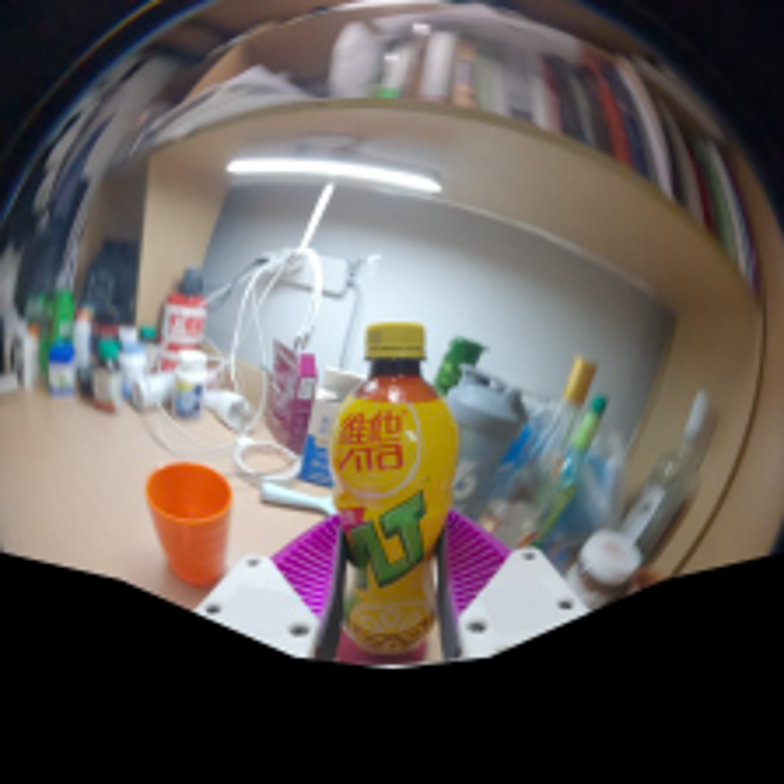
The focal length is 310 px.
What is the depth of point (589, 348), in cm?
52.5
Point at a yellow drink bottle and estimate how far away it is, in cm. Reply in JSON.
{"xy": [393, 449], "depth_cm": 10.2}
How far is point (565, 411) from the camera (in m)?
0.285
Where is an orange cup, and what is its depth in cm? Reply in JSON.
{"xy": [190, 502], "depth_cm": 21.3}
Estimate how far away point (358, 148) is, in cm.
28.4
